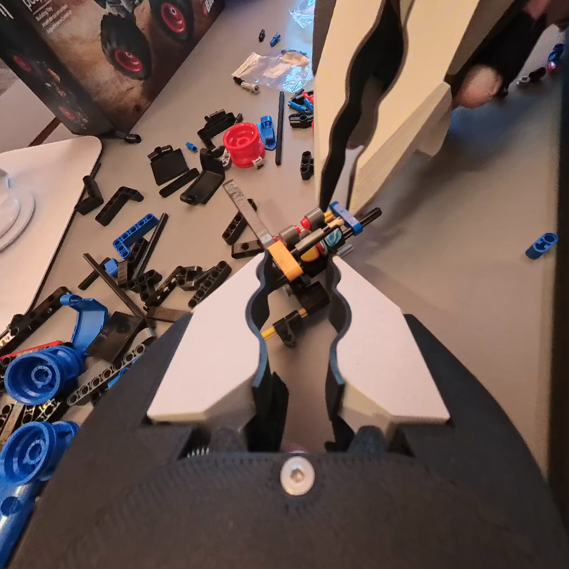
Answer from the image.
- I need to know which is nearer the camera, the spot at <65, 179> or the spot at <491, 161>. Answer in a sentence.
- Looking at the spot at <65, 179> and the spot at <491, 161>, what sits nearer the lens is the spot at <491, 161>.
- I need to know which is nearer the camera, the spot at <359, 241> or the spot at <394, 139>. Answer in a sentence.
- Looking at the spot at <359, 241> and the spot at <394, 139>, what sits nearer the lens is the spot at <394, 139>.
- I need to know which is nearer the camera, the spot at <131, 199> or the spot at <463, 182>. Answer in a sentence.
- Looking at the spot at <131, 199> and the spot at <463, 182>, what sits nearer the lens is the spot at <463, 182>.
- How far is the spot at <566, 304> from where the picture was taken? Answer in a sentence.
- The image puts the spot at <566, 304> at a depth of 13.0 centimeters.
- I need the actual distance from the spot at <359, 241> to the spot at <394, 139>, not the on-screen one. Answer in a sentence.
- From the spot at <359, 241> to the spot at <394, 139> it is 7.4 centimeters.
